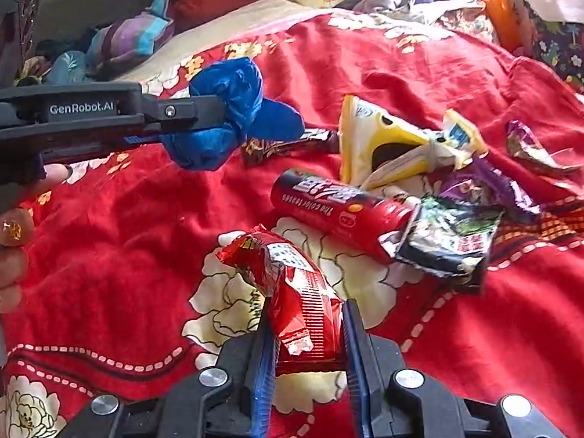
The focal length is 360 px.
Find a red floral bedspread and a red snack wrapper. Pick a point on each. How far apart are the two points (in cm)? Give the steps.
Red floral bedspread: pixel (130, 303), depth ≈ 21.9 cm
Red snack wrapper: pixel (336, 209), depth ≈ 20.2 cm
Difference across the image ≈ 15.2 cm
Depth difference = 21.9 − 20.2 = 1.7 cm
Total distance = √(difference across the image² + depth difference²) = √(15.2² + 1.7²) = 15.3 cm
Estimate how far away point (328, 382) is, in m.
0.15
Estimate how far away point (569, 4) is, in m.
0.66
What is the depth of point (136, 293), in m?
0.22
